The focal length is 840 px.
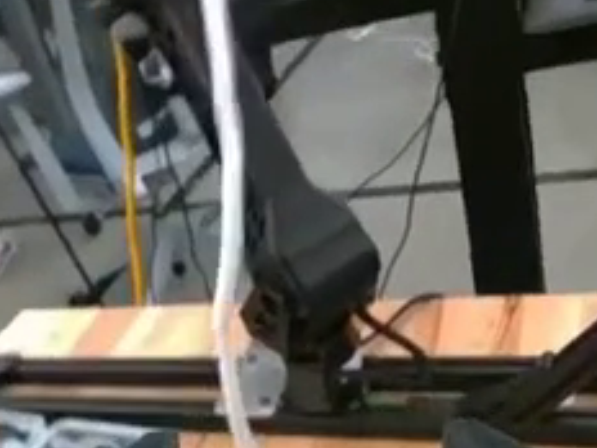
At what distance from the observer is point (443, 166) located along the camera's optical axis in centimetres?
272.5

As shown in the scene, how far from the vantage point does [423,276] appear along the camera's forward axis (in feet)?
7.176

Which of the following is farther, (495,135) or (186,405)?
(495,135)

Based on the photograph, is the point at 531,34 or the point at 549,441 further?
the point at 531,34

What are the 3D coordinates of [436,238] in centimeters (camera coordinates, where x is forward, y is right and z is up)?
(237.1, 37.7, -4.6)

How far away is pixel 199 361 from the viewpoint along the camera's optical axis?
71.0 centimetres

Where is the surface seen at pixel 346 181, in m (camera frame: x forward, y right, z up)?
(2.753, 0.147, 0.129)

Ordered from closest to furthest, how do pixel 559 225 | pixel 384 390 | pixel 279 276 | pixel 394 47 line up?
1. pixel 279 276
2. pixel 384 390
3. pixel 559 225
4. pixel 394 47

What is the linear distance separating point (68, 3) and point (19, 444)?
150.1cm

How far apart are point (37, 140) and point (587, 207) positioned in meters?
1.501

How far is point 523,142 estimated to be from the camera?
3.085 ft

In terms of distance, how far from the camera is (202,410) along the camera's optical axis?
651 millimetres

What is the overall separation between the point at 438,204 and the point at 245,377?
194.5 centimetres

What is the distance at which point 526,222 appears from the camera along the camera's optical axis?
0.985 meters

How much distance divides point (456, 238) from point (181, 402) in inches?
69.14

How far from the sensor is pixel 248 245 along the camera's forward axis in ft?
1.867

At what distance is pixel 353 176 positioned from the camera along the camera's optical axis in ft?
9.124
